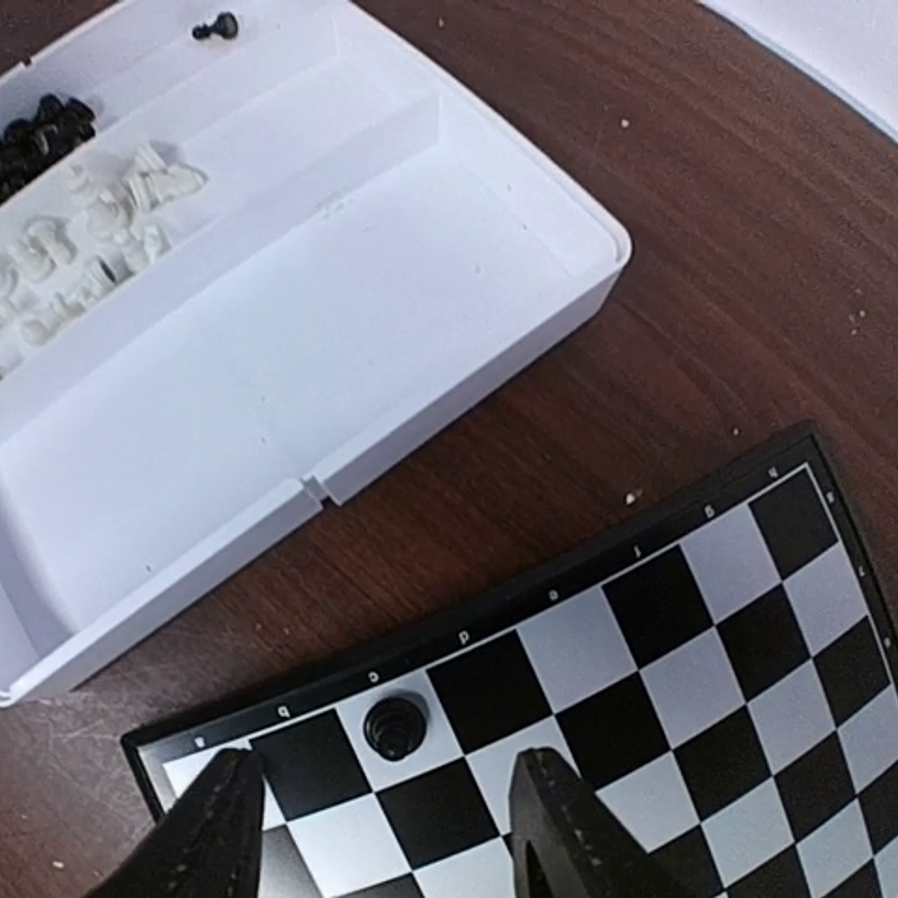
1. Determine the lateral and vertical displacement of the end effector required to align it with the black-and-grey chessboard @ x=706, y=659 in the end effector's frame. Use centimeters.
Move the gripper 10.9 centimeters right and 5.5 centimeters down.
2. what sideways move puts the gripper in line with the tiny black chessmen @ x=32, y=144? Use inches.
Looks like 7.1 inches left.
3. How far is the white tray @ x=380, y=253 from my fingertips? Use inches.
Looks like 7.9 inches.
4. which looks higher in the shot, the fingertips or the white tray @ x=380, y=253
In the shot, the white tray @ x=380, y=253 appears higher than the fingertips.
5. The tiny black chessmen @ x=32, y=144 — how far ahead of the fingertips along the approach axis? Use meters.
Estimated 0.246 meters.
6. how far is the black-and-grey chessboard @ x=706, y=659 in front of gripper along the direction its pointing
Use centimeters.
Something like 8.0 centimeters.
